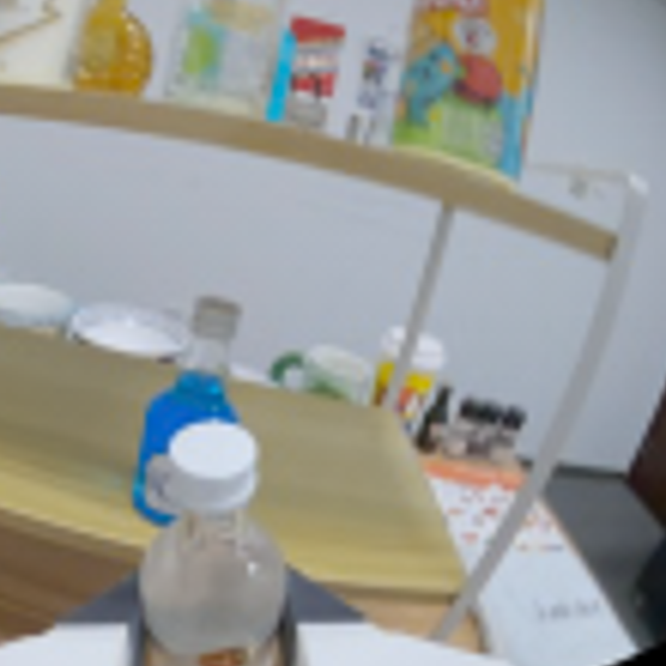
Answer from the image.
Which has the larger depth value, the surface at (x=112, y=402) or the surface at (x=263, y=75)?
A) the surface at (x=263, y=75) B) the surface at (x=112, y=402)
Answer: B
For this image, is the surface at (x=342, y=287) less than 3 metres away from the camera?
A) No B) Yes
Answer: B
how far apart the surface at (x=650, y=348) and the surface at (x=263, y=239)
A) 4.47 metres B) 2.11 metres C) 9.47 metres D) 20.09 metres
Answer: B
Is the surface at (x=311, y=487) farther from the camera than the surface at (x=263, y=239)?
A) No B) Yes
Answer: A
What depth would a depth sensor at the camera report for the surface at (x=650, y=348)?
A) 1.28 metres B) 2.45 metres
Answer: B
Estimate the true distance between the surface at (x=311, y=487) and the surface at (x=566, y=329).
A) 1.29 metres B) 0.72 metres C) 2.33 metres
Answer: C
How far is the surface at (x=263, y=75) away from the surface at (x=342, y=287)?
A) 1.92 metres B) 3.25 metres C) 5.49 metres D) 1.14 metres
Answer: A
